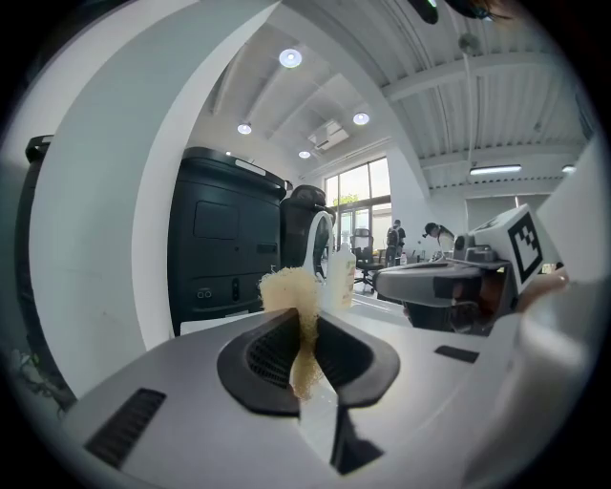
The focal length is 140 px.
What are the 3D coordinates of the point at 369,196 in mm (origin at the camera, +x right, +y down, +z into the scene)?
(2448, -1594, 4902)

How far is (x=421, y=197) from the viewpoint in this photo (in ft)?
11.261

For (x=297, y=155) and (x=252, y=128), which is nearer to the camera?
(x=252, y=128)

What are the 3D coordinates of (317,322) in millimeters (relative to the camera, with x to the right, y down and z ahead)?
(10, 58, 92)

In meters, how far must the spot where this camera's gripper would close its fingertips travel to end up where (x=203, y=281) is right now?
0.465

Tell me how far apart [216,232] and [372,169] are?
19.311ft

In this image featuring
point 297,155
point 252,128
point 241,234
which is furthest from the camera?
point 297,155

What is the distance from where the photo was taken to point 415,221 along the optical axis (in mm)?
3544

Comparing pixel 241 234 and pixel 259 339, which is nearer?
pixel 259 339

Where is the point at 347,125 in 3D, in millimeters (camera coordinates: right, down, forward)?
(1535, -3928, 4073)

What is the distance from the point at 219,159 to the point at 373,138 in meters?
5.423

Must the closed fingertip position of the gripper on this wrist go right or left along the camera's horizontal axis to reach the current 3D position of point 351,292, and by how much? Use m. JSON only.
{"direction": "right", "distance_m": 0.196}

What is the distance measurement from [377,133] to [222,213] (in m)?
5.546

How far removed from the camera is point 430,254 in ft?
10.399

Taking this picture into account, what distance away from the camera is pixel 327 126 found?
421.4 centimetres

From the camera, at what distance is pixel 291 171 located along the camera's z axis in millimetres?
5936

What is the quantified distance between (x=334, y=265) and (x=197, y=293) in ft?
1.631

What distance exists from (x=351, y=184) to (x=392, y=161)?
6.061 ft

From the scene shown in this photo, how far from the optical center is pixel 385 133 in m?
3.628

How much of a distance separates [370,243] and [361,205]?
98.23 inches

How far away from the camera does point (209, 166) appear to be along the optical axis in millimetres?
408

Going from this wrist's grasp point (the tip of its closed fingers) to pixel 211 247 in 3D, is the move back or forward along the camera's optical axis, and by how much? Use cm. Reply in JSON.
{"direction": "forward", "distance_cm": 32.9}

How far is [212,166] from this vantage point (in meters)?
0.413

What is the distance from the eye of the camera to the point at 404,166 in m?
3.743

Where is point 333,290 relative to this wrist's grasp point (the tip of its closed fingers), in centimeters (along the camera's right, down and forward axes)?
(10.4, 13.7, 39.9)

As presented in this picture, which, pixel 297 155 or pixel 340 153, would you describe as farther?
pixel 297 155

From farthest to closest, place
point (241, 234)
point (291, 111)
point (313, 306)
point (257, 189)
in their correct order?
point (291, 111), point (257, 189), point (241, 234), point (313, 306)
